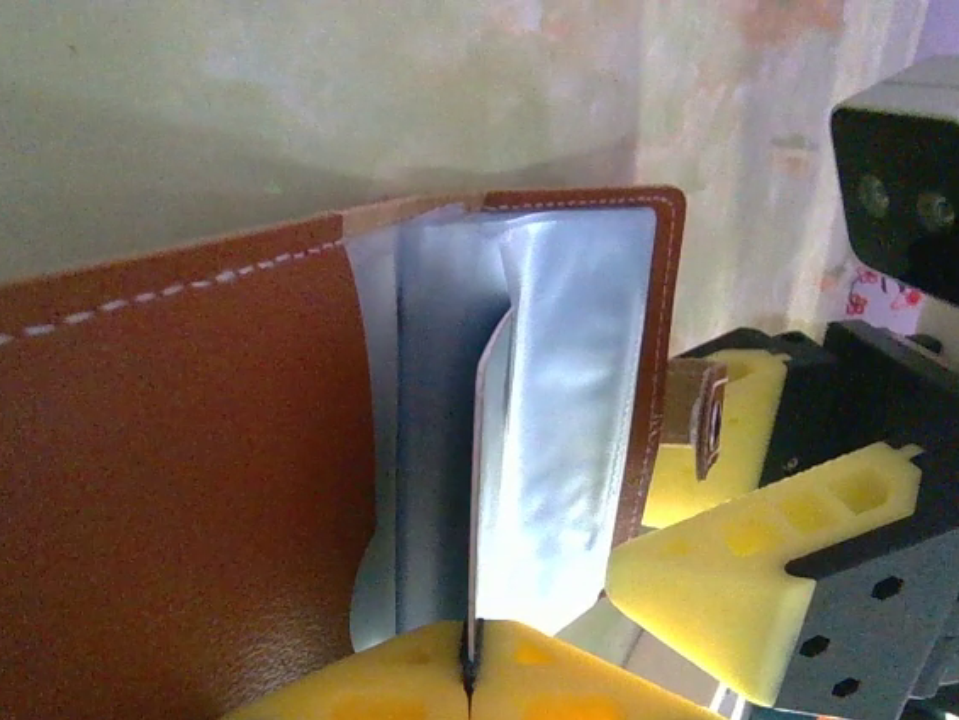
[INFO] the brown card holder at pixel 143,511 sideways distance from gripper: left by 0.035m
